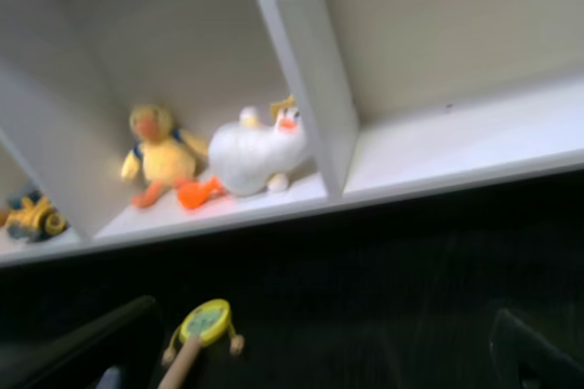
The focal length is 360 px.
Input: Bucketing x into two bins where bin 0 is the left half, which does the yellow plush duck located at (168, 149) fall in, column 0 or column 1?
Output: column 0
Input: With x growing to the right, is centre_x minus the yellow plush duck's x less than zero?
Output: no
